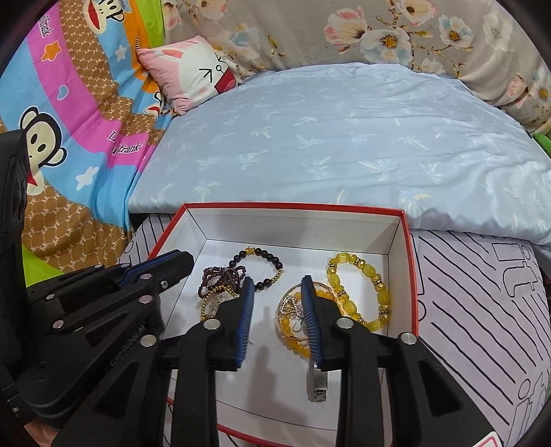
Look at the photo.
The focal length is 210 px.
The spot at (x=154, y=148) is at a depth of 0.446 metres.
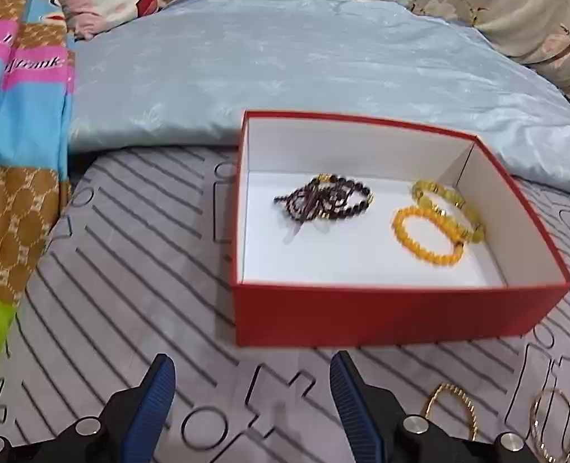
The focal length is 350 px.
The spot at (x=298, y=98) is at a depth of 0.364 metres.
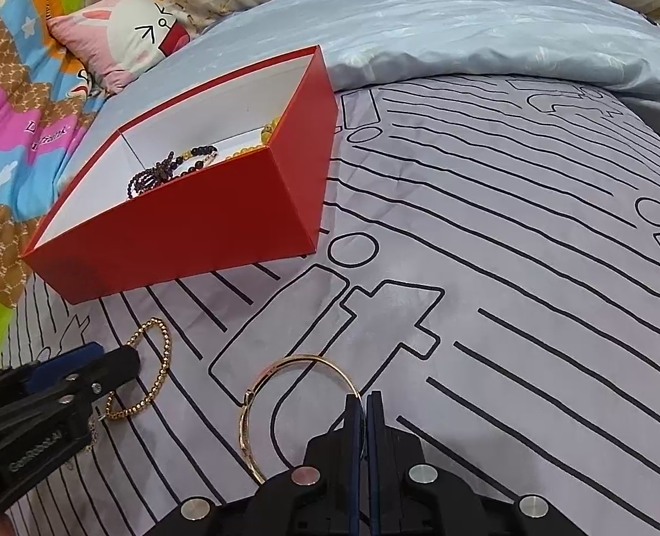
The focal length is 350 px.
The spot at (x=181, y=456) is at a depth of 0.134 metres.
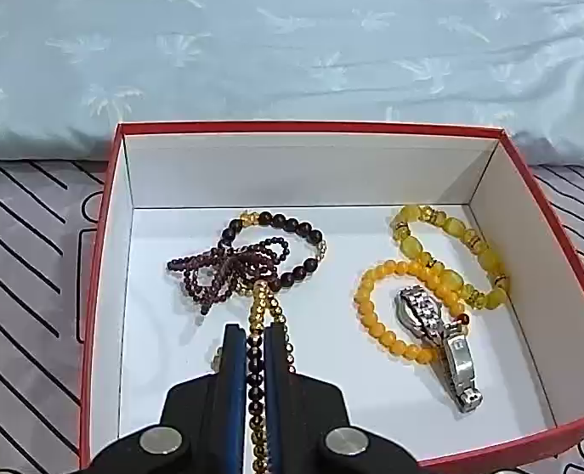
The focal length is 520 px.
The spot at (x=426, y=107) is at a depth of 0.348 metres.
